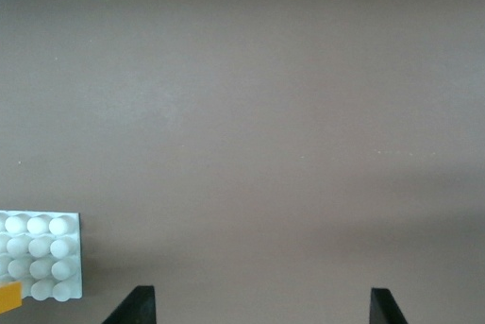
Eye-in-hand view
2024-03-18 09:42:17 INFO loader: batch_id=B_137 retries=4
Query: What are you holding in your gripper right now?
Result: Nothing
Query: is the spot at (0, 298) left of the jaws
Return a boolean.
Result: true
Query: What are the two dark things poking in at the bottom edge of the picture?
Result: They are the tips of your gripper's fingers.
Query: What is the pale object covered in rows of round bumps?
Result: A bumpy sheet or tray
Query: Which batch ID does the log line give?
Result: The batch ID in the log line is B_137.
